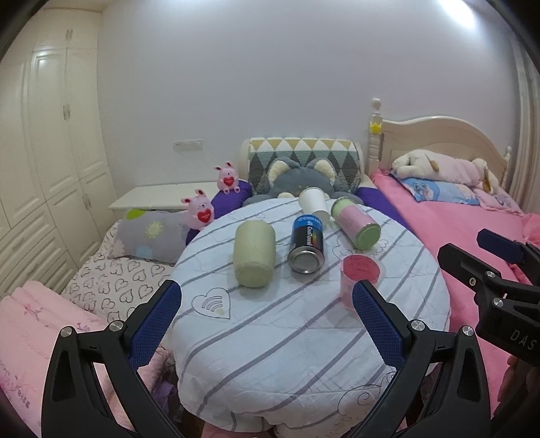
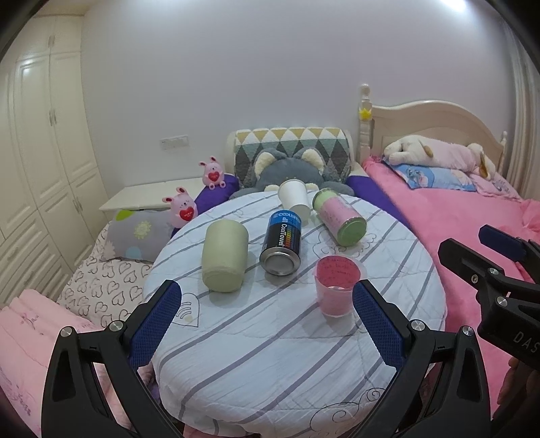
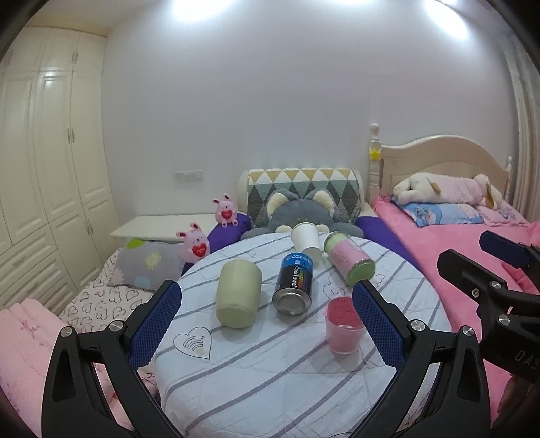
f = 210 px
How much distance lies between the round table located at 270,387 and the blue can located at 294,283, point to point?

From the round table located at 270,387 to the blue can located at 294,283 it is 167 millimeters.

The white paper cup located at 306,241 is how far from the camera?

In this image, the depth of the white paper cup located at 306,241 is roughly 459 millimeters.

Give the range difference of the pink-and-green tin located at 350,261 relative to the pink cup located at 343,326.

The pink-and-green tin located at 350,261 is more remote from the camera than the pink cup located at 343,326 by 130 millimeters.

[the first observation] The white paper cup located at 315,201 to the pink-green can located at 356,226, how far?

distance from the white paper cup located at 315,201 to the pink-green can located at 356,226 is roughly 129 millimeters

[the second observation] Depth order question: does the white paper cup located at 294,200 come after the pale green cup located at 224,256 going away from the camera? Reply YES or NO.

YES

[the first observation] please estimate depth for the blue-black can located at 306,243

The distance between the camera and the blue-black can located at 306,243 comes out to 340 millimeters.

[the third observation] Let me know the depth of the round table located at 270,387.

Looking through the camera, the round table located at 270,387 is about 201 millimeters away.

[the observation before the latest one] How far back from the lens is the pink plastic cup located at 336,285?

From the lens, the pink plastic cup located at 336,285 is about 246 millimeters away.

